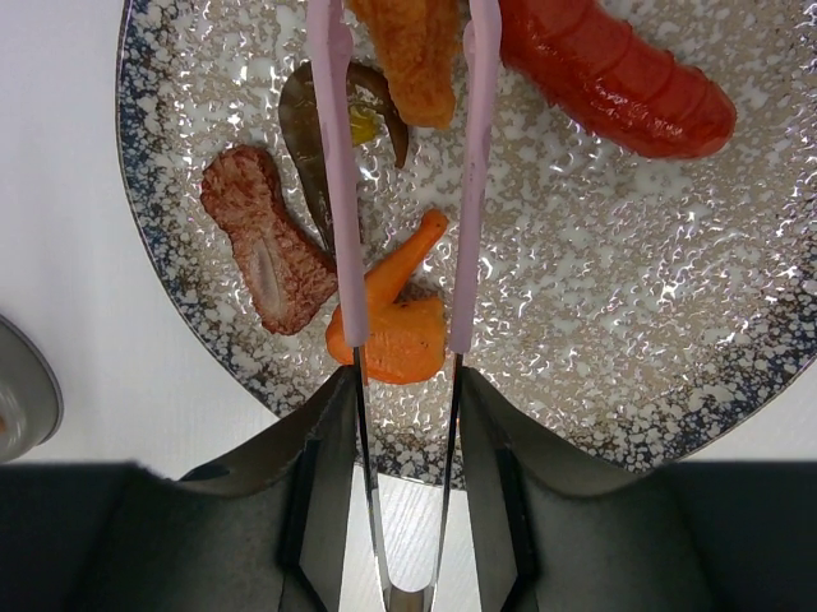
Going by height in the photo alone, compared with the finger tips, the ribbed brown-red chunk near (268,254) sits higher.
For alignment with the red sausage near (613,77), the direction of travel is right.
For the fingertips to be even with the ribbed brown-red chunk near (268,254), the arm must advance 6.8 cm.
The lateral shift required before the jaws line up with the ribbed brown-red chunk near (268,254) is 5.7 cm to the left.
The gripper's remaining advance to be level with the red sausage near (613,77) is 6.1 cm.
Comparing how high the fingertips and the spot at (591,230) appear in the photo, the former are lower.
